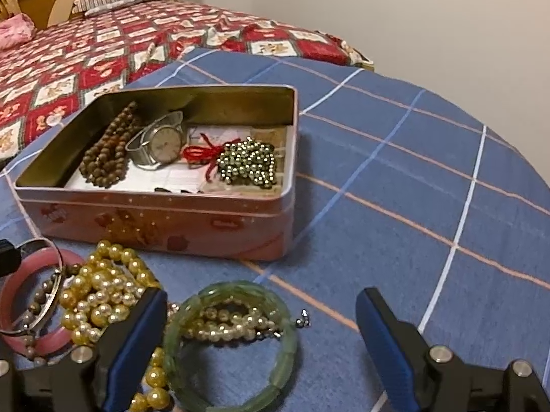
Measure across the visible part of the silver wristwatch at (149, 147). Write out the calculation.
Physical size ≈ 5.1 cm
Edge pixels: (131, 158), (185, 129)
Size in pixels = sqrt((185 - 131)^2 + (158 - 129)^2) = 61 px
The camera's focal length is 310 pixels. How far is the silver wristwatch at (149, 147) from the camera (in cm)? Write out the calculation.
Depth = focal length * physical size / size in pixels = 310 * 5.1 / 61 = 25.9 cm
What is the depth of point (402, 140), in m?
0.268
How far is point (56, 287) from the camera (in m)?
0.156
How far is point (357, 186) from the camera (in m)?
0.225
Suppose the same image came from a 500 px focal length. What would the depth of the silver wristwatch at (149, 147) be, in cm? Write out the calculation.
Depth = focal length * physical size / size in pixels = 500 * 5.1 / 61 = 41.8 cm
